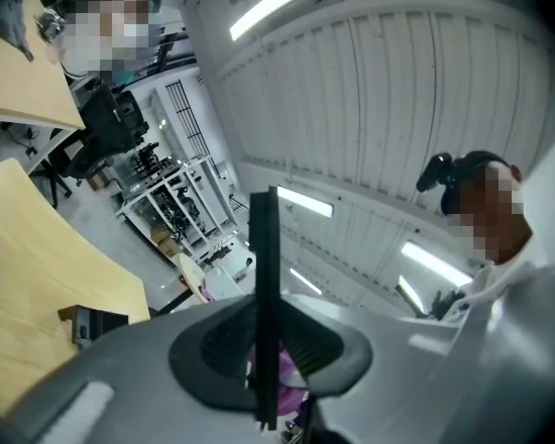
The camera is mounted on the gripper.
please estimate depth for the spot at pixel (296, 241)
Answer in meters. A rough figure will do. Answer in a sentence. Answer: The z-distance from the camera to the spot at pixel (296, 241) is 3.7m.
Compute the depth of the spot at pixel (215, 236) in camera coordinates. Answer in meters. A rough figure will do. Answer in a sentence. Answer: Measured from the camera, the spot at pixel (215, 236) is 3.5m away.
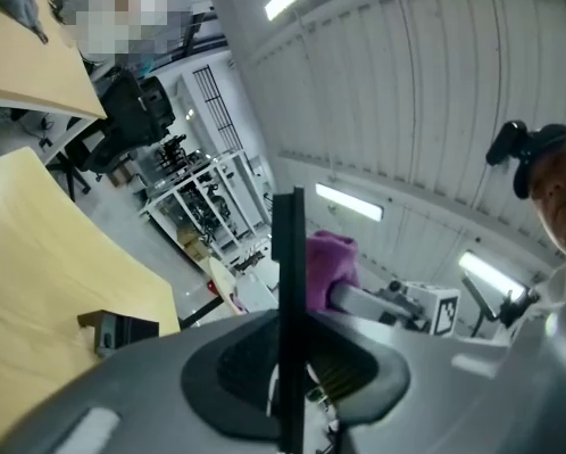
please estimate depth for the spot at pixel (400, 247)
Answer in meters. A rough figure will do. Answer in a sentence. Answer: The z-distance from the camera to the spot at pixel (400, 247) is 2.2m.
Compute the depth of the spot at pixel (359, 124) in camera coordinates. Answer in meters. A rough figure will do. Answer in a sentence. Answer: Measured from the camera, the spot at pixel (359, 124) is 1.7m away.
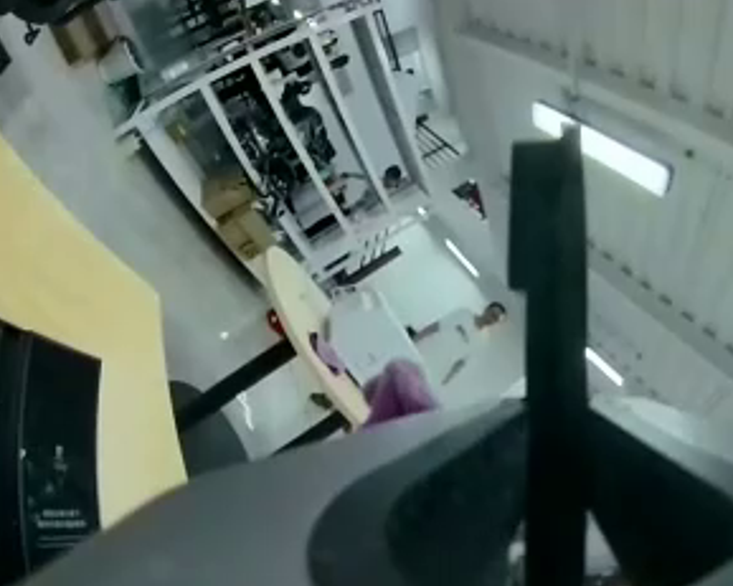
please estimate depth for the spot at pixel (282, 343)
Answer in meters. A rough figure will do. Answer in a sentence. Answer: The z-distance from the camera to the spot at pixel (282, 343) is 1.5m.
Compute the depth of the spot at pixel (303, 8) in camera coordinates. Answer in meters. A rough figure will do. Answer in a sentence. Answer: Measured from the camera, the spot at pixel (303, 8) is 6.8m away.
